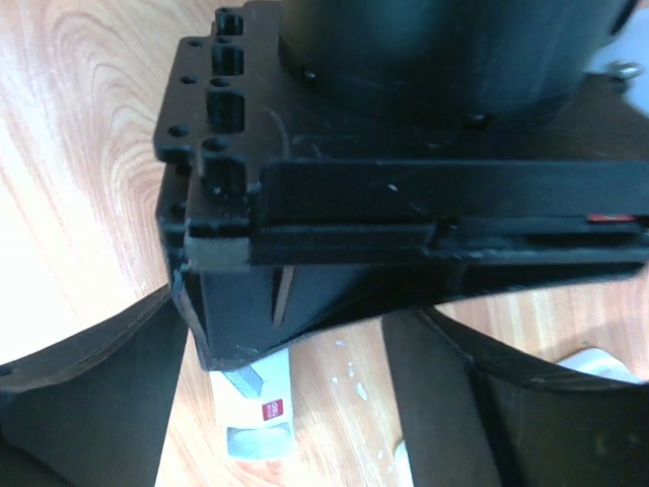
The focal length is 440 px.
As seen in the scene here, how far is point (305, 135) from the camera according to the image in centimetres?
6.4

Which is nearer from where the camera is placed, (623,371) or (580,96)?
(580,96)

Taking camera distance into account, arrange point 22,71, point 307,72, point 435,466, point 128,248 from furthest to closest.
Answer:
point 128,248, point 22,71, point 435,466, point 307,72

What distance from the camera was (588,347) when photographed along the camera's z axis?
201mm

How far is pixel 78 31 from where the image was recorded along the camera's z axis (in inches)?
5.00

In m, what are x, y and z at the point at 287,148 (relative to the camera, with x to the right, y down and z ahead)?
(-0.005, -0.013, 0.061)

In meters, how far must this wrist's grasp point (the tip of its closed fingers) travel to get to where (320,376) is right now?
0.06

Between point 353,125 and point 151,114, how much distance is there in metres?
0.10

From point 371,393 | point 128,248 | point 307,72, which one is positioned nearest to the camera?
point 307,72

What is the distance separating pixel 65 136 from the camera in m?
0.14

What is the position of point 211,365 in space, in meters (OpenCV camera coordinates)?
(-0.036, 0.039, 0.135)

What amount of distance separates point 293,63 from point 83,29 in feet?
0.30

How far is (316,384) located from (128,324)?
4.09 inches

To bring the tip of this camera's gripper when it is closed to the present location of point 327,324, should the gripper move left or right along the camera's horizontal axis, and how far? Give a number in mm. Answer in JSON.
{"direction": "right", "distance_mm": 20}

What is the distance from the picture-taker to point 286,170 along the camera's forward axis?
0.06 m

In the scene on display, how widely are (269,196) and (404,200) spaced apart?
0.066 ft

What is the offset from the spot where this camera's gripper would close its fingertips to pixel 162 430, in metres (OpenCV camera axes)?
(-0.025, 0.034, -0.034)

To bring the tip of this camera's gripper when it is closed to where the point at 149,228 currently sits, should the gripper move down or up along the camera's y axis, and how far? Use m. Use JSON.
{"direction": "up", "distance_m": 0.023}

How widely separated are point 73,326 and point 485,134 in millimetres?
159

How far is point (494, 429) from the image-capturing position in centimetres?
7.0

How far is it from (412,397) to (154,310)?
0.07 m

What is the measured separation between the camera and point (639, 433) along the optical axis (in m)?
0.05

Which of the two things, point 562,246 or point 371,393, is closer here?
point 562,246

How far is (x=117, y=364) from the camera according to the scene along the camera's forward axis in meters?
0.08

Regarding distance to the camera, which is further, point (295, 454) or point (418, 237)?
point (295, 454)

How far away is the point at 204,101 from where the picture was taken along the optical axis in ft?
0.26

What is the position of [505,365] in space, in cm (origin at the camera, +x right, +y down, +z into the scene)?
(3.2, 2.2, 8.0)
